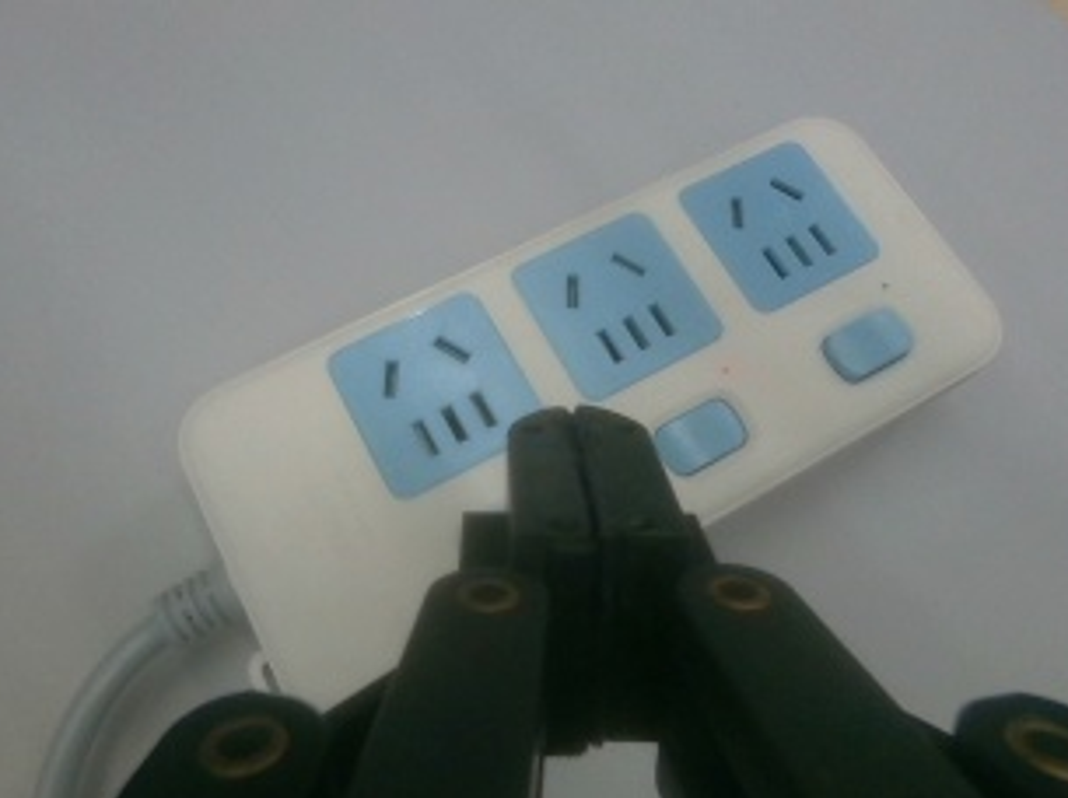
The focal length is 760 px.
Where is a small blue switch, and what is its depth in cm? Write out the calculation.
Location: (702, 432)
Edge pixels: (686, 411), (714, 459)
Size in pixels = sqrt((714 - 686)^2 + (459 - 411)^2) = 56 px
True size ≈ 1.1 cm
Depth = focal length * true size / size in pixels = 760 * 1.1 / 56 = 14.9 cm
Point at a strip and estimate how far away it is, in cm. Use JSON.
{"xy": [586, 376], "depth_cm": 15.4}
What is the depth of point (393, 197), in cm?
20.0
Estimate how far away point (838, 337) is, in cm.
15.8
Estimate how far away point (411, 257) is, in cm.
19.5
